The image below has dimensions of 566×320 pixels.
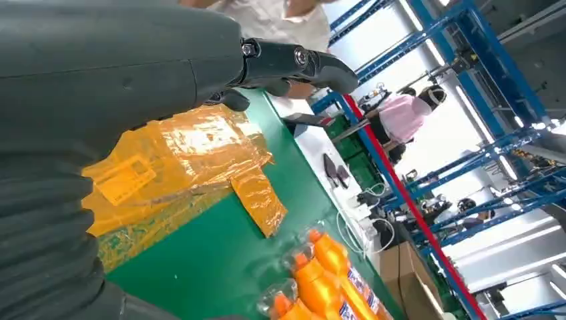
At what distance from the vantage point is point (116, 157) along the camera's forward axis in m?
0.323

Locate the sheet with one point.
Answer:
(180, 147)
